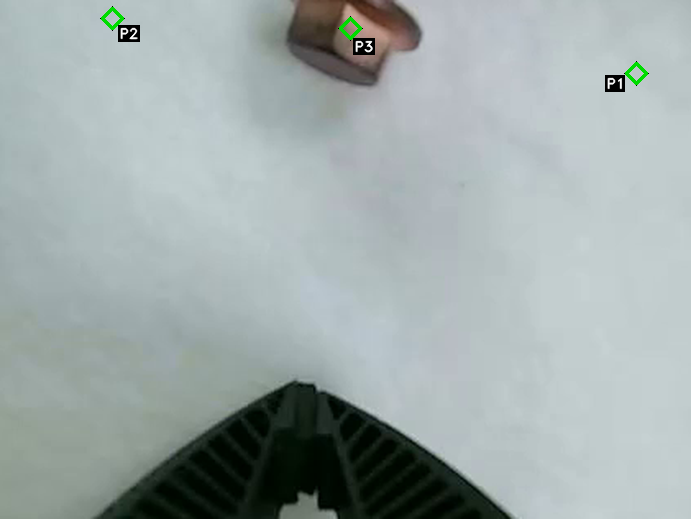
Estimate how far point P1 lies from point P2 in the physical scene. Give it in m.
Roughly 0.082 meters in a straight line.
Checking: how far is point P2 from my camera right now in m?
Roughly 0.121 meters from the viewpoint.
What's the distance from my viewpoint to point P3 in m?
It's 0.103 meters away.
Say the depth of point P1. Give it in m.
About 0.115 meters.
